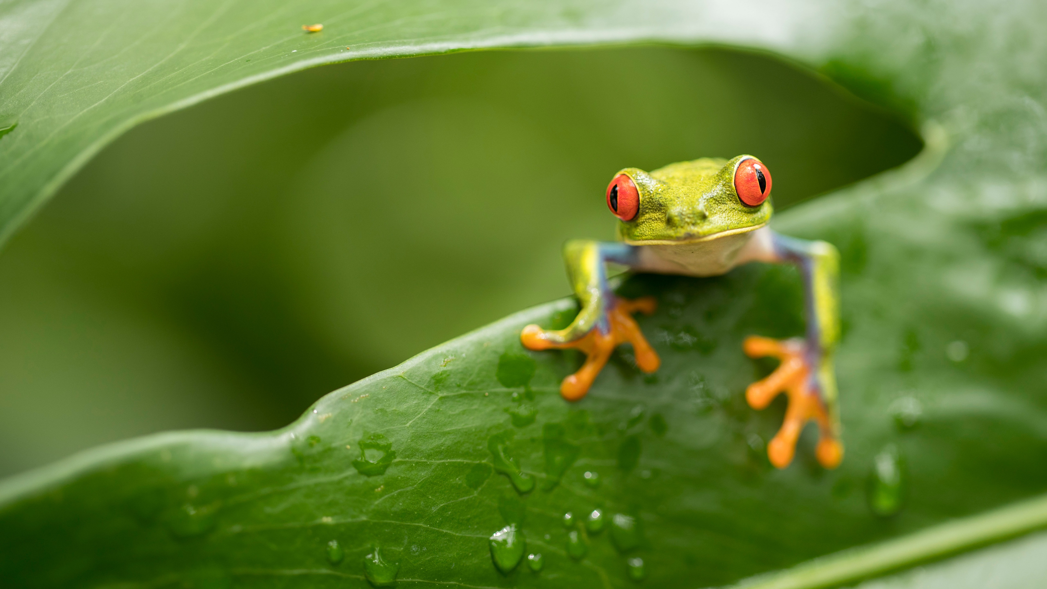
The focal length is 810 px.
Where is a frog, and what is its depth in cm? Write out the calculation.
Location: (705, 246)
Edges: (607, 206), (837, 391)
Size in pixels = sqrt((837 - 607)^2 + (391 - 206)^2) = 295 px
True size ≈ 3.1 cm
Distance = focal length * true size / size in pixels = 810 * 3.1 / 295 = 8.5 cm
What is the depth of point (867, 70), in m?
0.086
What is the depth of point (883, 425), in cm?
8.8
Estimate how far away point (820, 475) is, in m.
0.088
